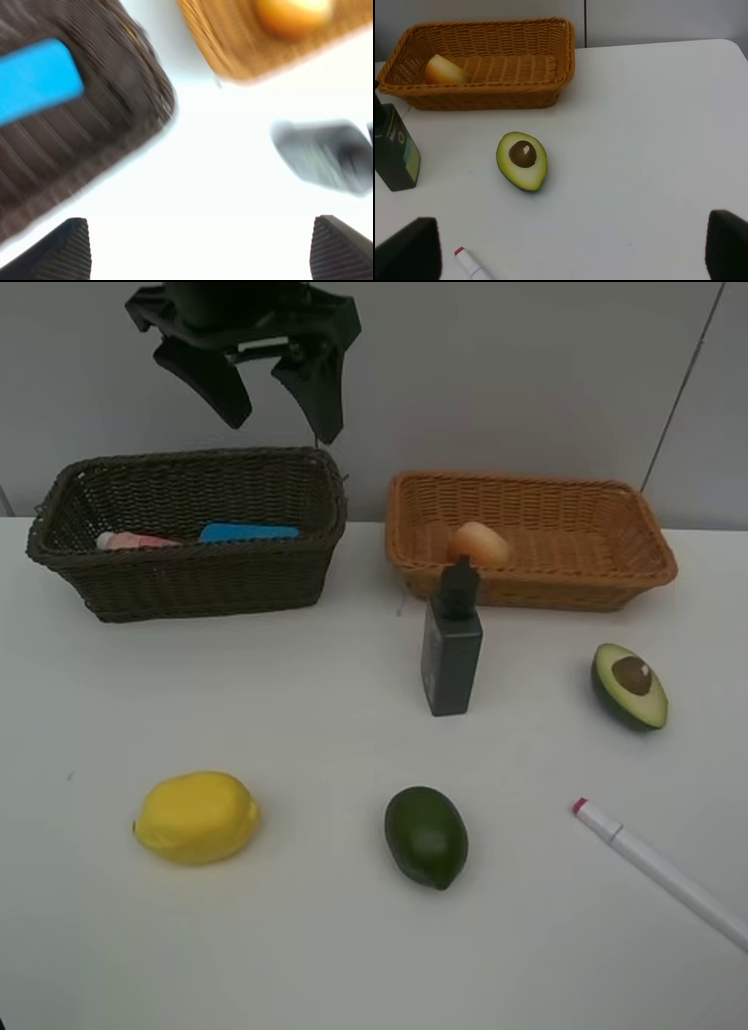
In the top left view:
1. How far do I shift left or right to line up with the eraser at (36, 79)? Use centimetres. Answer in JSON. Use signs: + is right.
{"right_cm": -13.0}
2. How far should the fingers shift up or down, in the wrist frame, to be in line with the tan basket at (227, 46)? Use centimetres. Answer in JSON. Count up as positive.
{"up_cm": 2.8}
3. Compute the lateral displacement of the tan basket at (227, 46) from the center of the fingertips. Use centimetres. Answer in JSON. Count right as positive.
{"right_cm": 3.4}
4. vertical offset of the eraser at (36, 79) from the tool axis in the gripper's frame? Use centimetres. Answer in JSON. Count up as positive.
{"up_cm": 0.8}
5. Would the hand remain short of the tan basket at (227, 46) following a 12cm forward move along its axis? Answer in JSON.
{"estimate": true}
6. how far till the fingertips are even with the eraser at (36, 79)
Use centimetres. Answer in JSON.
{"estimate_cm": 19.1}
